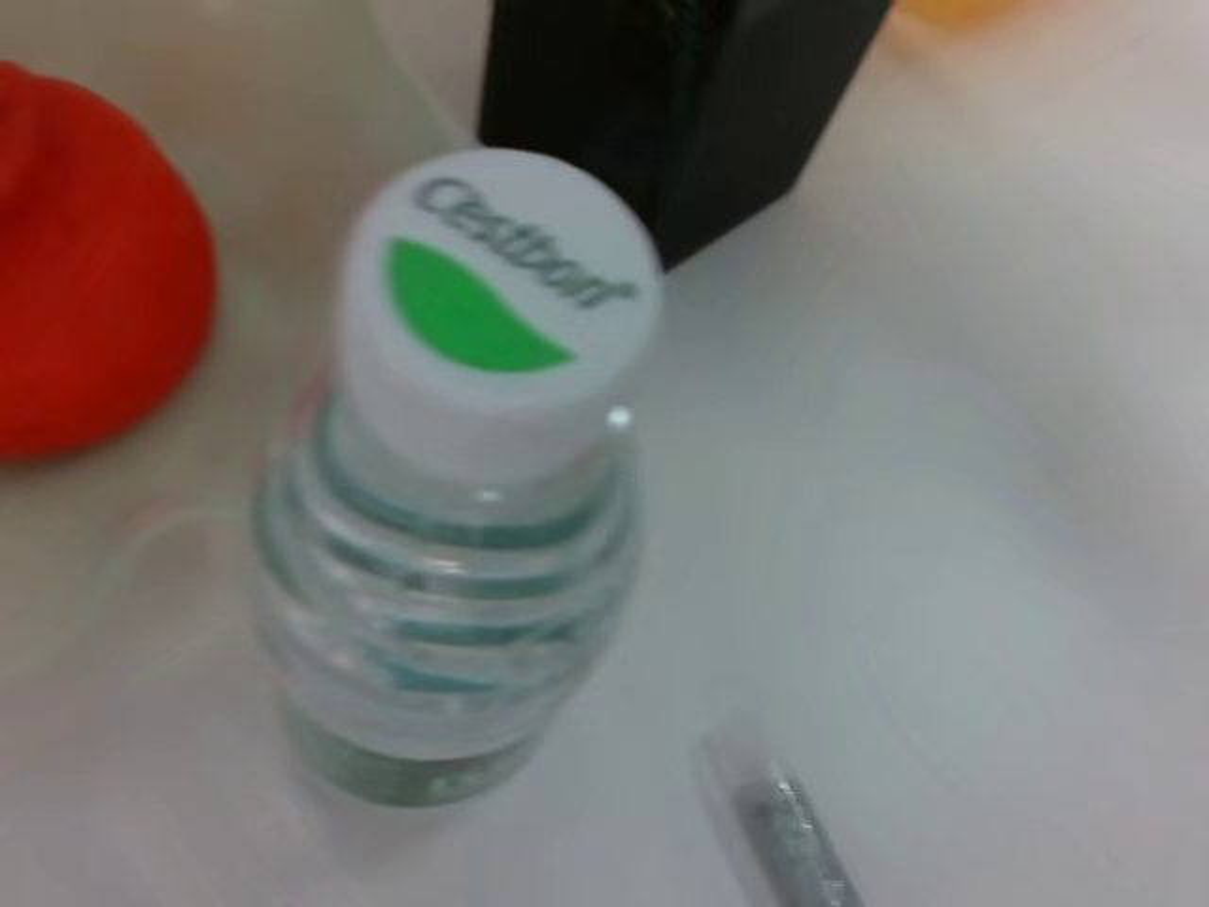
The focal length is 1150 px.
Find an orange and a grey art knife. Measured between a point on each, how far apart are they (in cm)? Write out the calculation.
Orange: pixel (85, 284), depth: about 25.0 cm
Grey art knife: pixel (786, 832), depth: about 27.1 cm
Difference in the image plane: about 19.9 cm
Depth difference = 27.1 - 25.0 = 2.1 cm
Total distance = sqrt(difference in the image plane^2 + depth difference^2) = sqrt(19.9^2 + 2.1^2) = 20.0 cm
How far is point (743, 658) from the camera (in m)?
0.288
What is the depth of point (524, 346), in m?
0.113
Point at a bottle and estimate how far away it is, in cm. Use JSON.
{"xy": [465, 475], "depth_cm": 12.1}
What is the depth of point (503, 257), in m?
0.117
